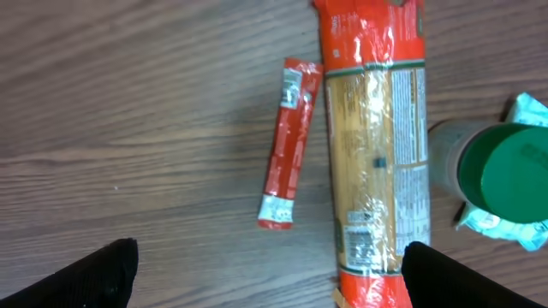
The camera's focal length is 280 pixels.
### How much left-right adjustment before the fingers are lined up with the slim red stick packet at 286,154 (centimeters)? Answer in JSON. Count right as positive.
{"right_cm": 1.3}

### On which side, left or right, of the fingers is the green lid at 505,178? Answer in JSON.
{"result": "right"}

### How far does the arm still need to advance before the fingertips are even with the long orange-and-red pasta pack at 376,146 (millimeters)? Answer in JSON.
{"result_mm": 135}

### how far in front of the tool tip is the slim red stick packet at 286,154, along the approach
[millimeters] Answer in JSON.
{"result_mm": 156}

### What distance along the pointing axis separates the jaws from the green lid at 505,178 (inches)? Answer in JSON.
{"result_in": 3.3}

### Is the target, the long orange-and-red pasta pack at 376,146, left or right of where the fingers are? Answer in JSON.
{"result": "right"}

